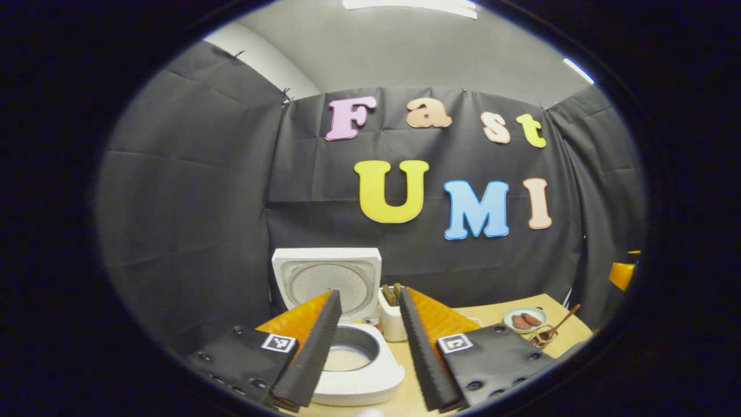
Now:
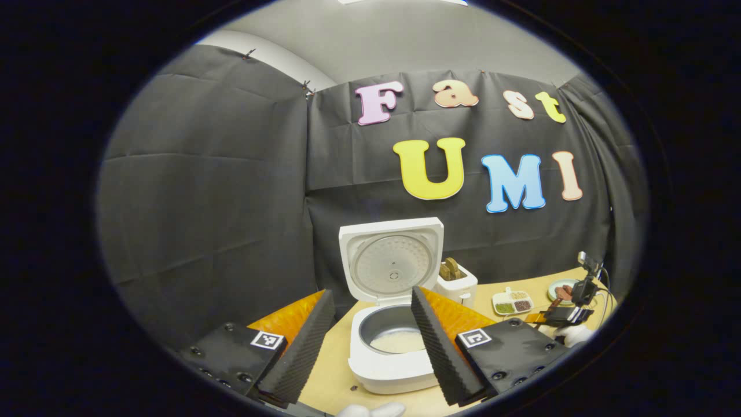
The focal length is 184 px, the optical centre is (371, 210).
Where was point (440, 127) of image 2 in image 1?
[406, 148]
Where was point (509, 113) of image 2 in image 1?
[483, 136]
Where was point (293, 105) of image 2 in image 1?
[266, 113]
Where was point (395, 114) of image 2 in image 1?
[363, 131]
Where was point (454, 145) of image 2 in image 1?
[417, 168]
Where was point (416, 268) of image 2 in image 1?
[354, 295]
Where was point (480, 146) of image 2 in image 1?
[446, 171]
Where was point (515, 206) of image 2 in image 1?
[475, 234]
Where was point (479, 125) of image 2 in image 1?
[448, 148]
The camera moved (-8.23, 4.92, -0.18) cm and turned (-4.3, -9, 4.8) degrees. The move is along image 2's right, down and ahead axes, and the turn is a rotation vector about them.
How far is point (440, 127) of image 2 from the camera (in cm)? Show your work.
In image 1: (406, 148)
Lens distortion: too large to triangulate
Estimated depth ≈ 85.7 cm
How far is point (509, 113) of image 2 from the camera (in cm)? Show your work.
In image 1: (483, 136)
Lens distortion: too large to triangulate
Estimated depth ≈ 70.3 cm
